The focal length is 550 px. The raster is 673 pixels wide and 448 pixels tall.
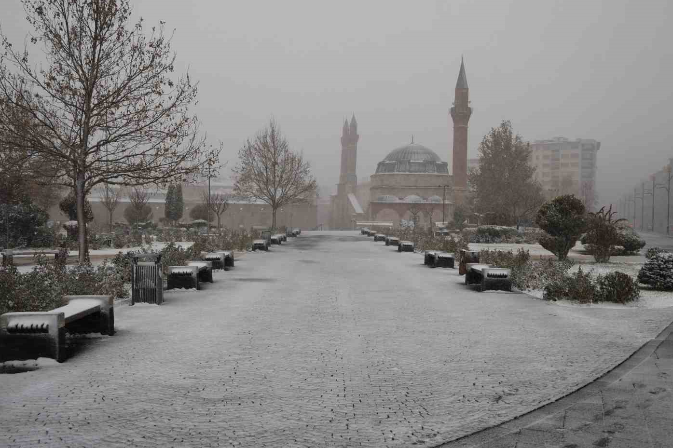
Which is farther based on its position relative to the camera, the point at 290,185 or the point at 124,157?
the point at 290,185

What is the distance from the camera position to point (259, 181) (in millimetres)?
42613

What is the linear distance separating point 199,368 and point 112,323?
251 cm

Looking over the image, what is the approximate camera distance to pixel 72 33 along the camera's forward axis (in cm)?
1462

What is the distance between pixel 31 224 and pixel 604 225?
2413 cm

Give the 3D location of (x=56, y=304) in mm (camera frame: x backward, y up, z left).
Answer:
(-8773, -1273, 4460)

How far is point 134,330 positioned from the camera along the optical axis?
8.33 metres

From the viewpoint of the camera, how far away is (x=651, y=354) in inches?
277

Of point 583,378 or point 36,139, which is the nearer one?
point 583,378

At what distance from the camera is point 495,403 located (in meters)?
5.15

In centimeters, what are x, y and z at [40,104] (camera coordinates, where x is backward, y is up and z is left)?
(-1455, 318, 787)

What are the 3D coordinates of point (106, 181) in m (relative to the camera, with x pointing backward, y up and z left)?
(-15.59, 1.22, 6.52)

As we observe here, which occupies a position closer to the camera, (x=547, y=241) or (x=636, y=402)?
(x=636, y=402)

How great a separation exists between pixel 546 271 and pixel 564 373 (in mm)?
9347

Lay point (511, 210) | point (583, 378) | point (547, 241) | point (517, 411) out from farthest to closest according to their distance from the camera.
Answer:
1. point (511, 210)
2. point (547, 241)
3. point (583, 378)
4. point (517, 411)

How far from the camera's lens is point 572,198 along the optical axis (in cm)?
2160

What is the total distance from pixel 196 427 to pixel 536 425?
2794mm

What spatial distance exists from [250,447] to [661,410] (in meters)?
3.66

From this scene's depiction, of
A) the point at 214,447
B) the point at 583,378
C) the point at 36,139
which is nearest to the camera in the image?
the point at 214,447

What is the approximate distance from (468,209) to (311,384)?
193ft

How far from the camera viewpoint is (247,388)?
5.50m

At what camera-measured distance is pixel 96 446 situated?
4.06 meters

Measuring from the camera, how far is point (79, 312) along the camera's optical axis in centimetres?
720
